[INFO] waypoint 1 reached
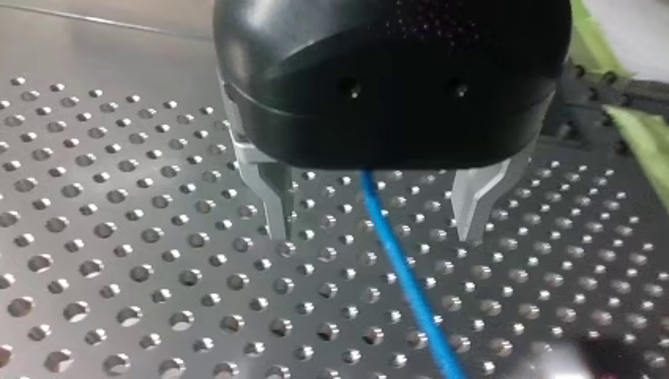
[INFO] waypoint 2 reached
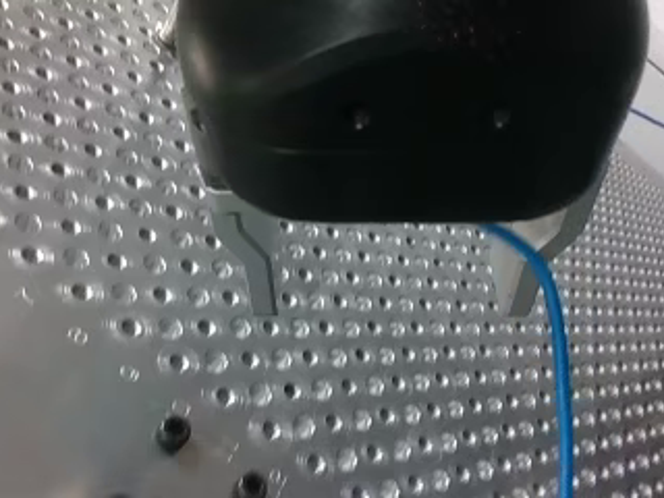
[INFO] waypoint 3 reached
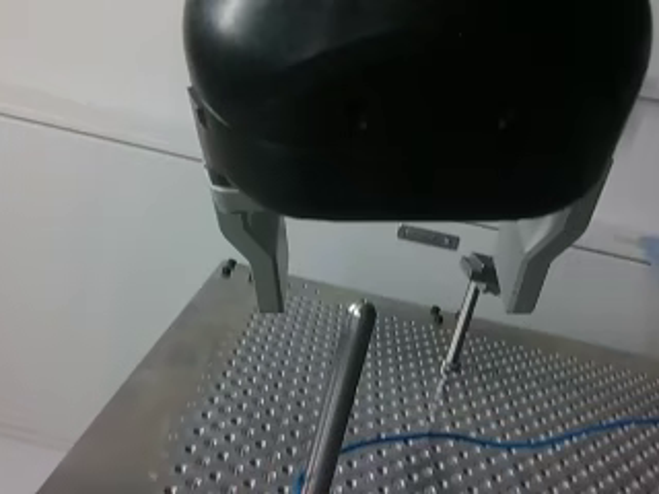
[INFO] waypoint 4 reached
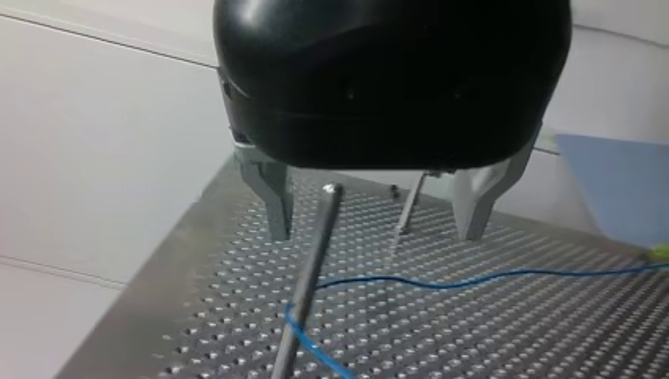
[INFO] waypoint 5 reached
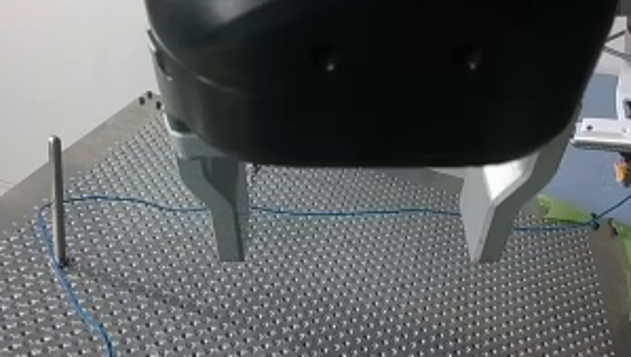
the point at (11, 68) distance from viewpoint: 68.4 inches
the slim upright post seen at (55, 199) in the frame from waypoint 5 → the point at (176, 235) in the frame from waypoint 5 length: 6.6 inches
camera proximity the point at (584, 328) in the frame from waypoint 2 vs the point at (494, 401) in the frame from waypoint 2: the point at (494, 401) in the frame from waypoint 2
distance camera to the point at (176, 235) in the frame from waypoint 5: 31.2 inches
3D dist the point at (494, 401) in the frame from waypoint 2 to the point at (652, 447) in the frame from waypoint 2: 4.7 inches
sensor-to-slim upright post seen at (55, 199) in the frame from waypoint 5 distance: 26.2 inches
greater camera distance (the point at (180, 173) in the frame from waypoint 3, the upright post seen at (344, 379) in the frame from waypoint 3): the point at (180, 173) in the frame from waypoint 3
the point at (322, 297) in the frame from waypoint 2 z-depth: 11.1 inches
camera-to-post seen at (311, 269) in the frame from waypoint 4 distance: 10.5 inches
